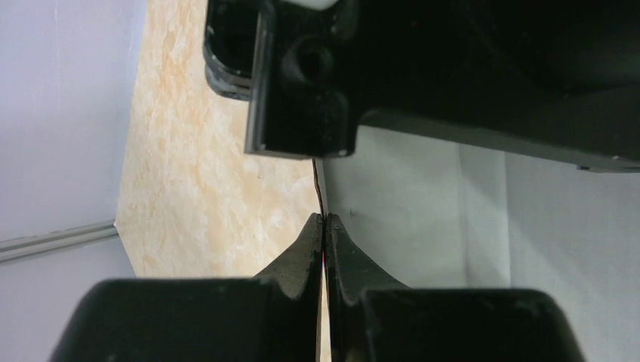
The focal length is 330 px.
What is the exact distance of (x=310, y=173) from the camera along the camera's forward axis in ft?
0.84

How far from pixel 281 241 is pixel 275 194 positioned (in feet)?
0.14

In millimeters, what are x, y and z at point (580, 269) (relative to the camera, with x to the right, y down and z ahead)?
(107, 37, 136)

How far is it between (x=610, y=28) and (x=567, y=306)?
14.9cm

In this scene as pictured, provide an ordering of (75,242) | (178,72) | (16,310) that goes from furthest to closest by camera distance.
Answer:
(75,242) > (16,310) > (178,72)

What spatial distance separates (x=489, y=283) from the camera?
167 mm

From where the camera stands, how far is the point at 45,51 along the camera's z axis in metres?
0.41

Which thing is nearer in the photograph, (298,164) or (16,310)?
(298,164)

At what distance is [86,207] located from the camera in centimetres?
62.7

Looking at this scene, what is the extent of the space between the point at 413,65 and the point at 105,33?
1.722 feet

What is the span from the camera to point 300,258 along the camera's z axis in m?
0.09

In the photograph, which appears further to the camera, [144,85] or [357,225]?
[144,85]

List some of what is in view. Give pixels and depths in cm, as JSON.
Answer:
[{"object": "pale panel", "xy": [407, 211], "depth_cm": 17.1}]

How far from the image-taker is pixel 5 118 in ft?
1.43

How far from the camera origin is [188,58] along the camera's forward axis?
0.36 meters

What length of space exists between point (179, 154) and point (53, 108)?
21.7 cm

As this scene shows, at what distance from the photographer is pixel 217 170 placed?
1.164 ft

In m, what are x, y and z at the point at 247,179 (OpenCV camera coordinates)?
(-0.076, -0.002, 0.319)
